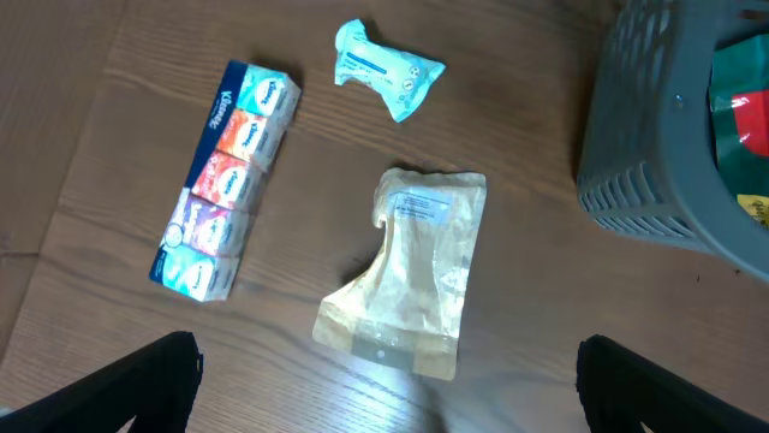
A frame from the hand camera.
> Under 20 centimetres from my fingertips to the beige pouch?
No.
> In tool terms, how much left/right and up/down until the tool tip points at the small teal packet? No need to be exact.
0 centimetres to the right, 3 centimetres up.
> Should the TCP slide left or right to align with the tissue multipack?
Left.
> How much more forward travel do the fingers need to be level with the tissue multipack? No need to be exact.
About 33 centimetres.
> Looking at this photo, what's the depth of the small teal packet? No need to be exact.
About 43 centimetres.
